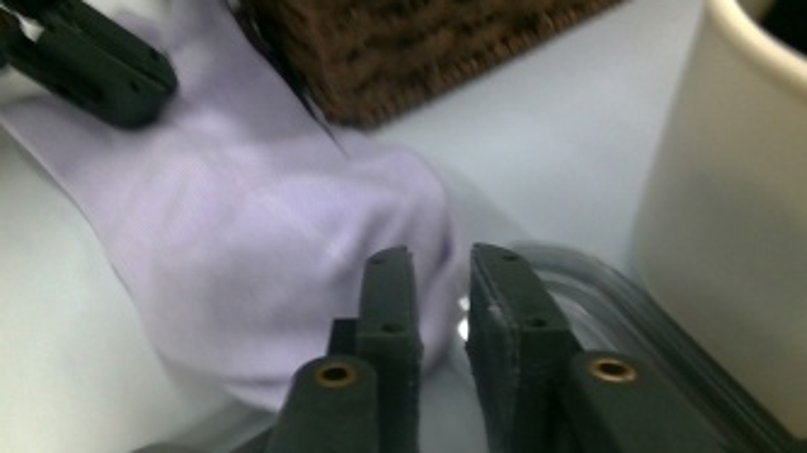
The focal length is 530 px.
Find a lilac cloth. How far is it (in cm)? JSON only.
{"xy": [207, 185], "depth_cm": 14.3}
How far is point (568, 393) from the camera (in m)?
0.069
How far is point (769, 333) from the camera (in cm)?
9.6
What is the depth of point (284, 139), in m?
0.164
